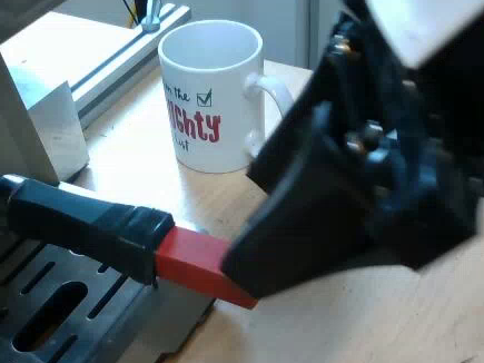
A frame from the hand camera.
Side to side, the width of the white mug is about 98 mm.
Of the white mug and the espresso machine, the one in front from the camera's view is the espresso machine.
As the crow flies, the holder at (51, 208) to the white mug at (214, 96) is 248 mm.
